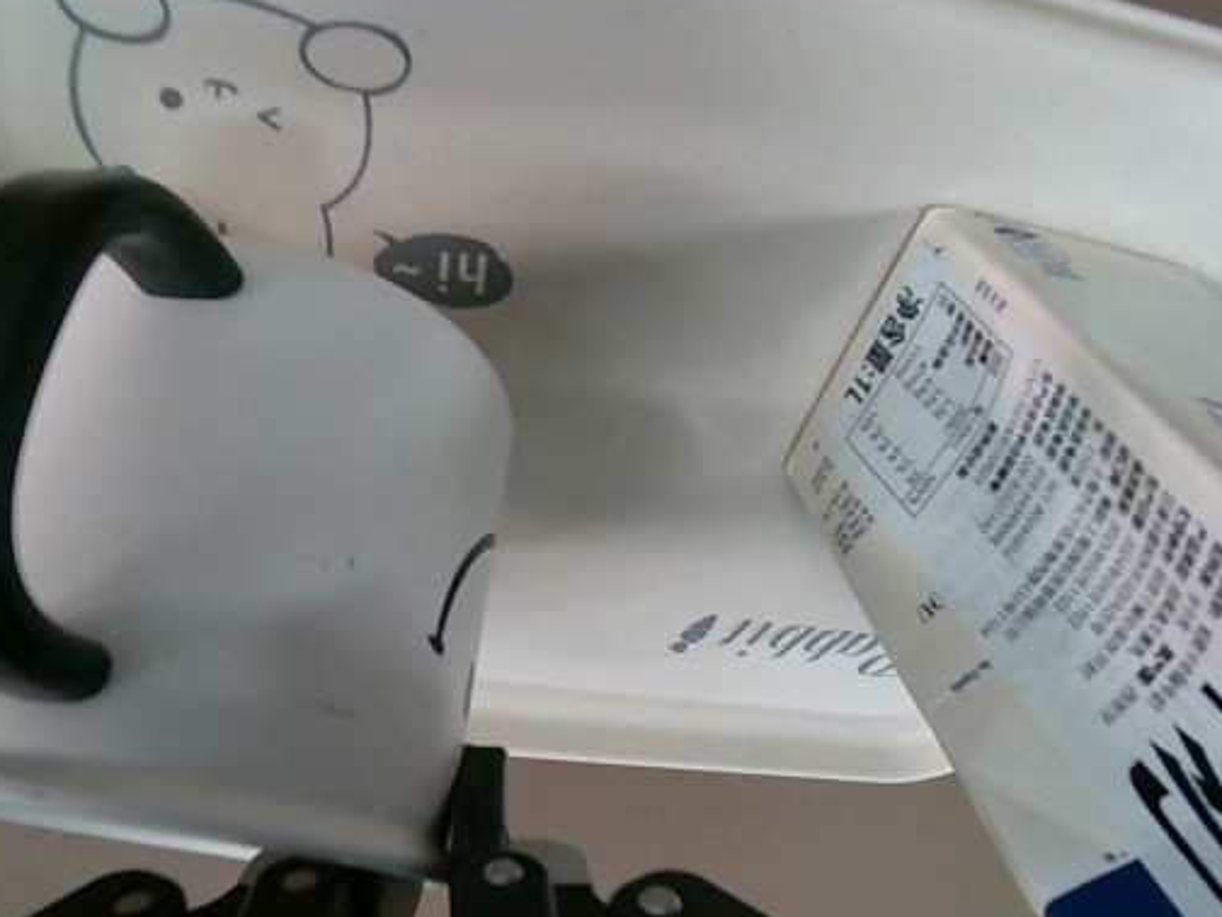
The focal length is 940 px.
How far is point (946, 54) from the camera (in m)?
0.171
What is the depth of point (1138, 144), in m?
0.182
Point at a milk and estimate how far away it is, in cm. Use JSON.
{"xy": [1072, 583], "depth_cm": 15.0}
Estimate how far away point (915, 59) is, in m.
0.171
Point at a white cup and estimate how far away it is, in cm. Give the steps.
Position in the image: (272, 583)
Endpoints: (121, 836), (216, 235)
Span in the image = sqrt((216 - 121)^2 + (836 - 235)^2) = 608 px
Physical span: about 7.7 cm
Distance = focal length * physical span / span in the image = 940 * 7.7 / 608 = 11.9 cm
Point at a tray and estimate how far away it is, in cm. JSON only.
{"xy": [684, 149], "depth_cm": 17.9}
